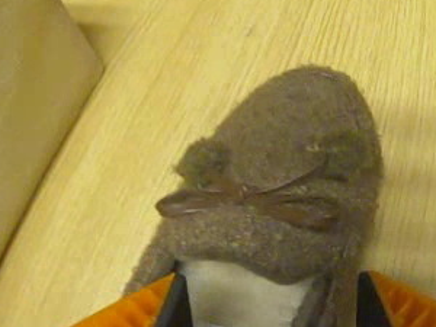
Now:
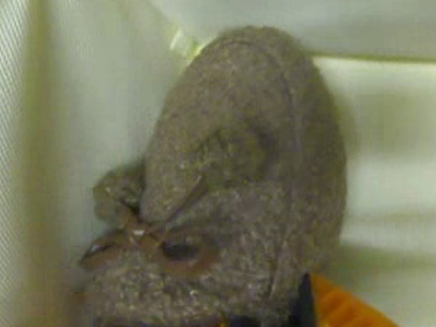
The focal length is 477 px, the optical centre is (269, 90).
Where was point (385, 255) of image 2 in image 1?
out of view
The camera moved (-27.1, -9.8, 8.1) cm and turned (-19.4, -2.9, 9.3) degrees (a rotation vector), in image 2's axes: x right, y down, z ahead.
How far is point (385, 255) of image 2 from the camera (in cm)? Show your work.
Same point in image 1: out of view, so can't triangulate
Depth by eye ≈ 20.2 cm
